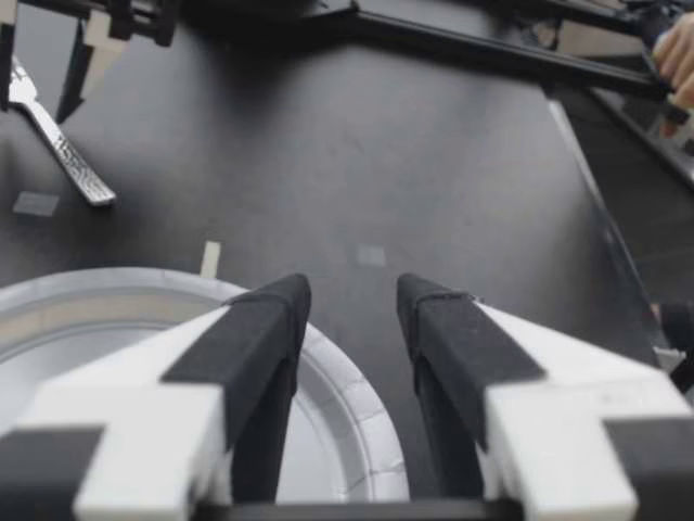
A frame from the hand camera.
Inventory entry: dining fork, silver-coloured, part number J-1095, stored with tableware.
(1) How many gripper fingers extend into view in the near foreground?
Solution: There are two gripper fingers in the near foreground.
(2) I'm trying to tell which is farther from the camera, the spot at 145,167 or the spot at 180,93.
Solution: The spot at 180,93
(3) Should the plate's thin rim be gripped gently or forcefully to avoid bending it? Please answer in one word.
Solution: Gently
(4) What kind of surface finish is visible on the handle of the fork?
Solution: A raised, textured pattern
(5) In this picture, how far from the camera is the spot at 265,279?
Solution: Approx. 427 mm
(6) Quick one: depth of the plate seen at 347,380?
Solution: Approx. 383 mm
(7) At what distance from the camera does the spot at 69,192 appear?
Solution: Approx. 440 mm
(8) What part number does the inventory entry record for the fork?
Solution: Part number J-1095
